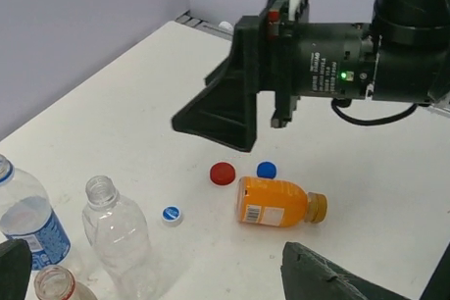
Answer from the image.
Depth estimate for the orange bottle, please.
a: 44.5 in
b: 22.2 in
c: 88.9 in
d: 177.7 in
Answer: b
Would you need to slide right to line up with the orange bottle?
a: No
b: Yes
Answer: b
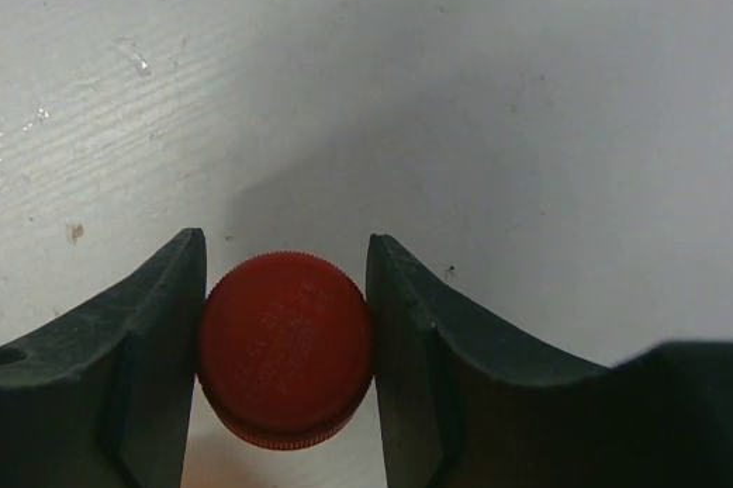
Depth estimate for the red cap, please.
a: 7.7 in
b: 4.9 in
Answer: b
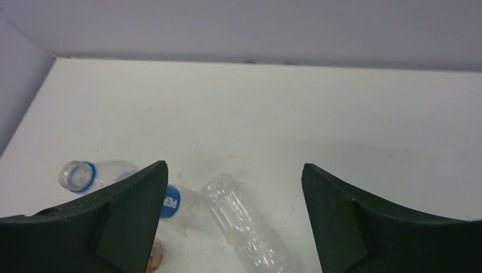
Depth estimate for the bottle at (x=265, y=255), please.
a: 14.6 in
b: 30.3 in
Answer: a
